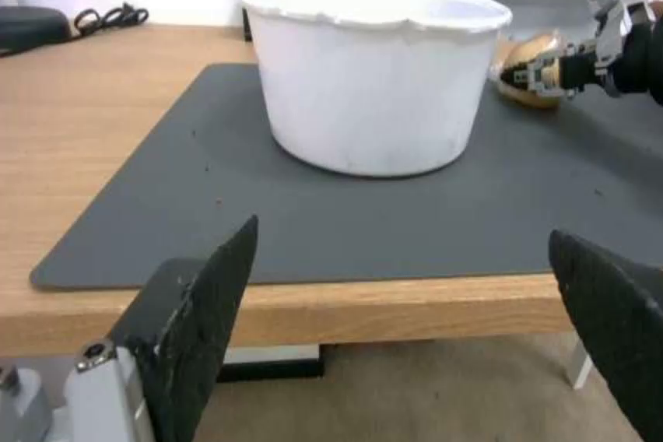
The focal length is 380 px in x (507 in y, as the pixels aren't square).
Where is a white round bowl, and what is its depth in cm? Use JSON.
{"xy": [373, 67], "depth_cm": 27.0}
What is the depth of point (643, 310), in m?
0.087
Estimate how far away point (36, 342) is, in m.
0.208
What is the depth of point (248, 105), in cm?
43.1
